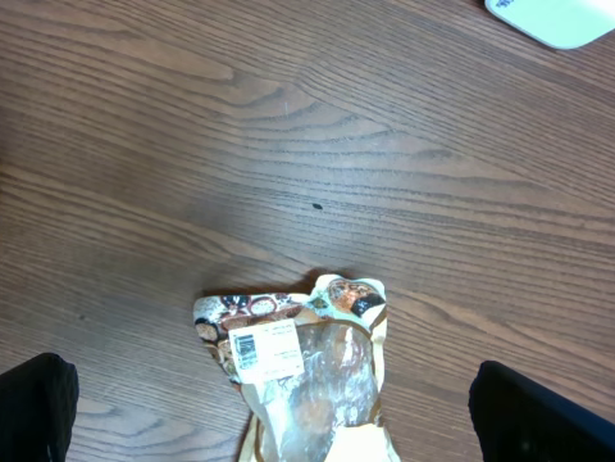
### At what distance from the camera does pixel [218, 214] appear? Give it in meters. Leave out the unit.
0.323

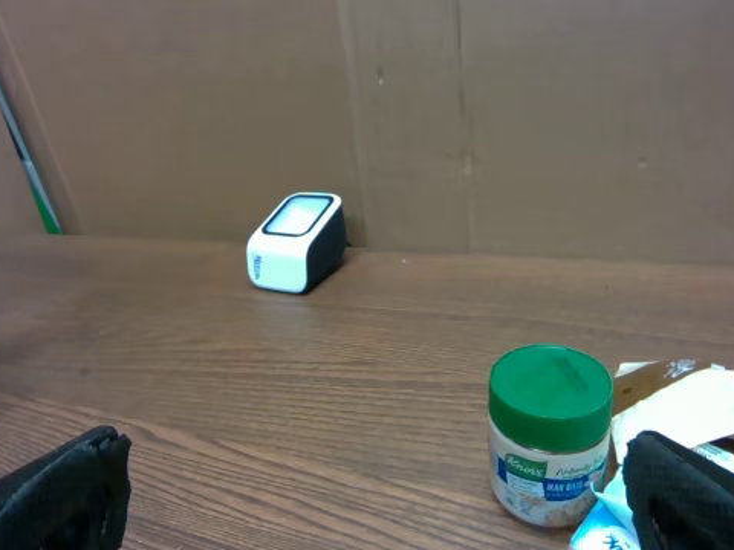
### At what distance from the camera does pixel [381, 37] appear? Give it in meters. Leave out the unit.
0.573

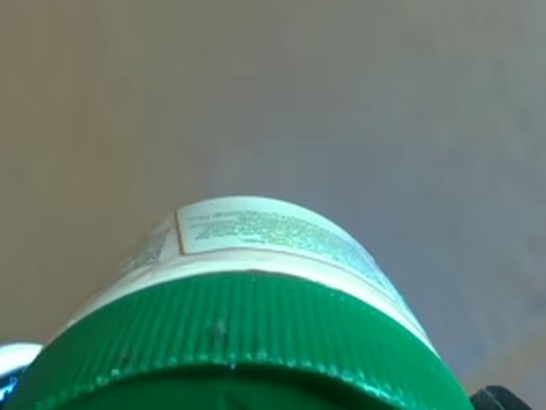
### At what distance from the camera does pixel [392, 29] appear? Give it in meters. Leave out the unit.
0.210

